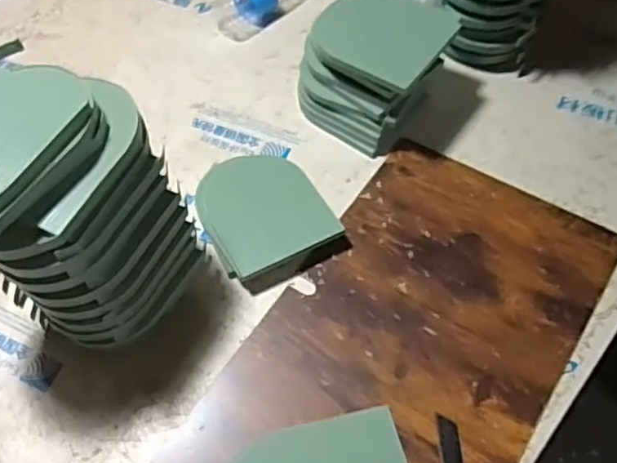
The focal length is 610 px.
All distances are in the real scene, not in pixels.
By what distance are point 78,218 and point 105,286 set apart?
0.093 m

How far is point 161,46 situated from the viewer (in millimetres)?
1039

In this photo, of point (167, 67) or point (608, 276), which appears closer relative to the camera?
point (608, 276)

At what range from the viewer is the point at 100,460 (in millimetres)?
664

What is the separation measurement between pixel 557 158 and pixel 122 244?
63.1 cm

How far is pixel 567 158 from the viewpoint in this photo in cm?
91.8

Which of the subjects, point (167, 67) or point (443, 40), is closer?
point (443, 40)

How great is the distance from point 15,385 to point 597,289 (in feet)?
2.368

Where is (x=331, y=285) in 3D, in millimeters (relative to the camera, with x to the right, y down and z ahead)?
(27, 69, 792)

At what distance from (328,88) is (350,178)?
13.3cm

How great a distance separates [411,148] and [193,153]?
1.057 ft

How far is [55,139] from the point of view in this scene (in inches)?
21.19

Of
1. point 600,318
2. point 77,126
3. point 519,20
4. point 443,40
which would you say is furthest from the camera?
point 519,20

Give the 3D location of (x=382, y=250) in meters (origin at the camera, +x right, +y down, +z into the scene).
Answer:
(0.095, 0.025, 0.827)

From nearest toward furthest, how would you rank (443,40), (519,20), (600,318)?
(600,318), (443,40), (519,20)

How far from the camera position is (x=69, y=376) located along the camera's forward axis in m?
0.718

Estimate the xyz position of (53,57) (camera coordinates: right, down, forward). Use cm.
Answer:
(-44.3, -30.1, 103.2)

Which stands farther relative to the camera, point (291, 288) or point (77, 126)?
point (291, 288)

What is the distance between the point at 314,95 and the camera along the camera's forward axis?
0.915 metres

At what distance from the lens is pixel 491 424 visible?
0.697 m

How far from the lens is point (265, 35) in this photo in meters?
1.040

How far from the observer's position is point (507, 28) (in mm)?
954

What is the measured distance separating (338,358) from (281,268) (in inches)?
5.48
